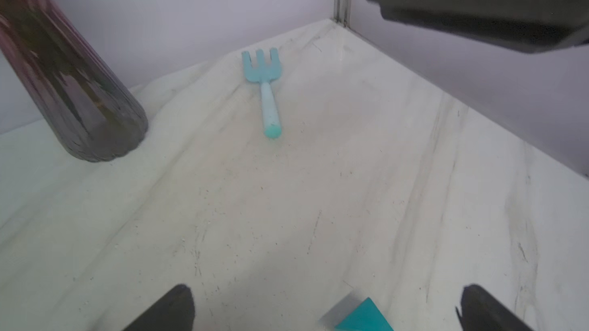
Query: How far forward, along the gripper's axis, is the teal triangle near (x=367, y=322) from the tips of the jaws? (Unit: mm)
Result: 91 millimeters.
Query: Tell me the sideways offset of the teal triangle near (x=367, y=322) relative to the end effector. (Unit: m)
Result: 0.034 meters to the right.
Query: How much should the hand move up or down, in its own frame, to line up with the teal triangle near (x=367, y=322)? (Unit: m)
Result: 0.158 meters down.
